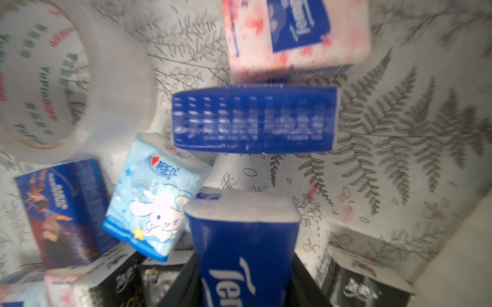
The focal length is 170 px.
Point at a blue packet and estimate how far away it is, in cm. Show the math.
Location: (255, 118)
Opposite edges: (172, 117), (336, 119)
Size in pixels = sqrt((336 - 172)**2 + (119 - 117)**2) = 164 px
True size ~ 7.2 cm
Distance from the camera = focal length * true size / size in pixels = 170 * 7.2 / 164 = 7.5 cm
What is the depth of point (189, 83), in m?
0.130
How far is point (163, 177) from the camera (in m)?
0.109
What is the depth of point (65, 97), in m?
0.148
